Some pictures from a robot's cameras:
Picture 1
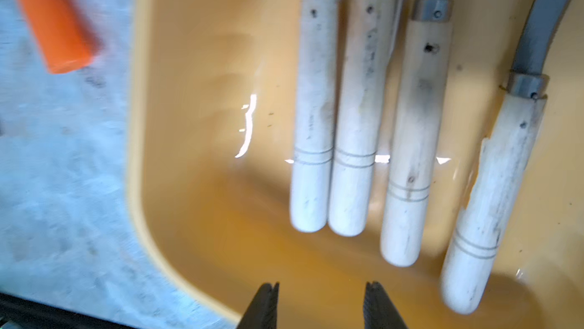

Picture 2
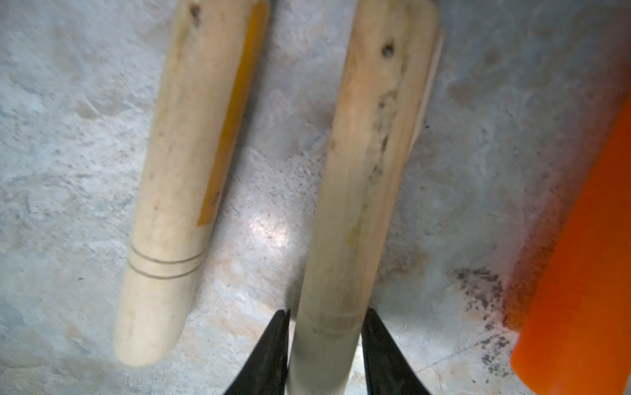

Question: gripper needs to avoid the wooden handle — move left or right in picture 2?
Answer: right

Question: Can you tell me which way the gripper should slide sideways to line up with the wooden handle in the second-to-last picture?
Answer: right

